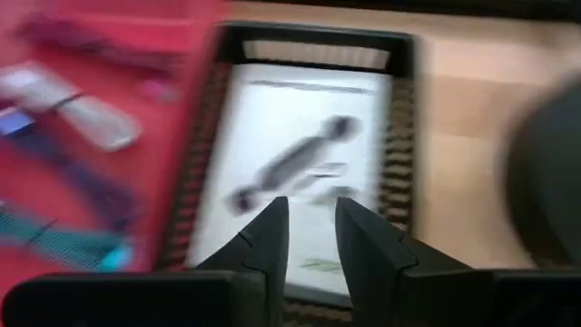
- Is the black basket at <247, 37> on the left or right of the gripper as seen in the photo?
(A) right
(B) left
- B
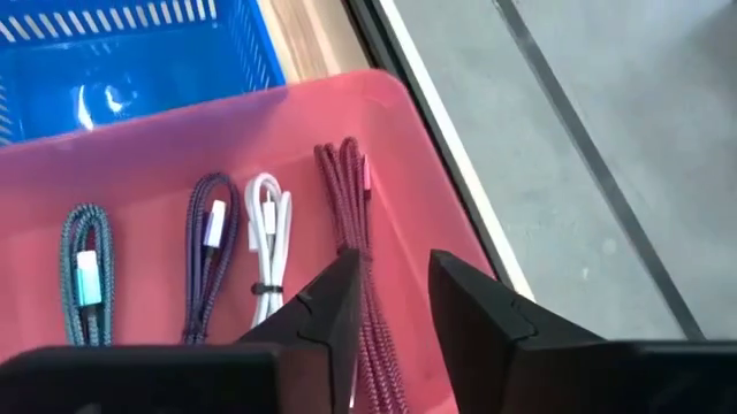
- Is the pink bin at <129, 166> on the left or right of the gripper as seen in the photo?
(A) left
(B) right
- A
